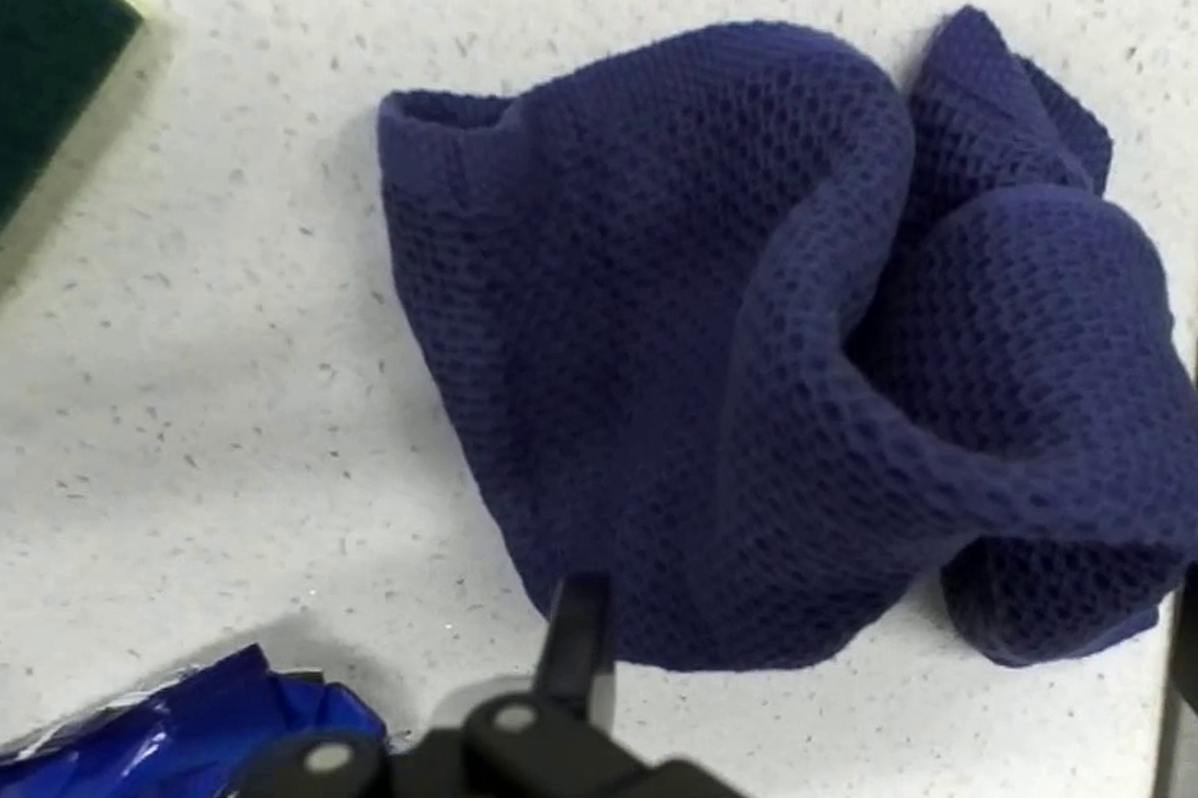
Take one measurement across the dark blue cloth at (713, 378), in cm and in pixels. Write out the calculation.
Actual size ≈ 15.8 cm
Edges: (458, 432), (1163, 284)
Apparent size = √((1163 - 458)² + (432 - 284)²) = 720 px
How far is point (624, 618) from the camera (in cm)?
24.3
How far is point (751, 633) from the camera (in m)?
0.210
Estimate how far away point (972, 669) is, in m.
0.350
